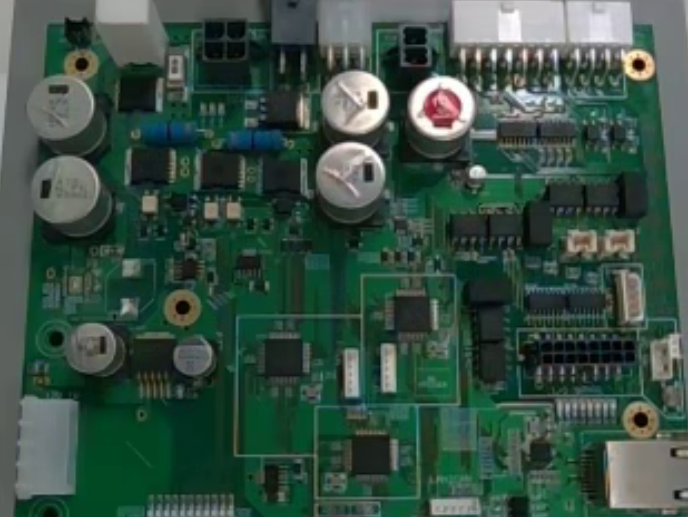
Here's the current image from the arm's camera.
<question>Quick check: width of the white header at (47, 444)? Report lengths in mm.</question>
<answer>13 mm</answer>
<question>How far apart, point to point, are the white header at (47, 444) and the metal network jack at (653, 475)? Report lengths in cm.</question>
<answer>14.5 cm</answer>
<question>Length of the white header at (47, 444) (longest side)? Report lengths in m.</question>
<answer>0.023 m</answer>
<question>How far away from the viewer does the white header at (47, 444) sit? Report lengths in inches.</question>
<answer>8.3 in</answer>
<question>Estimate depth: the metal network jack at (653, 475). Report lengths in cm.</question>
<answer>20.5 cm</answer>
